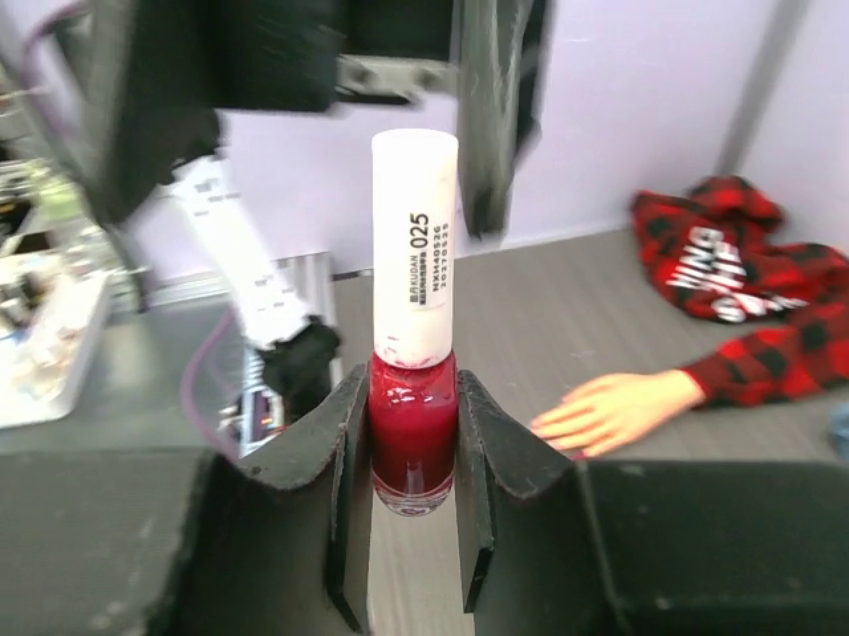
the white cap at [414, 159] breadth (metres) = 0.015
the polish bottle at [414, 365] breadth (metres) = 0.015
the polish bottle at [414, 365] distance to camera (metres) = 0.104
distance from camera to the white cap at [414, 159] (metres) = 0.084
the white cap at [414, 159] longest visible dimension (metres) = 0.045
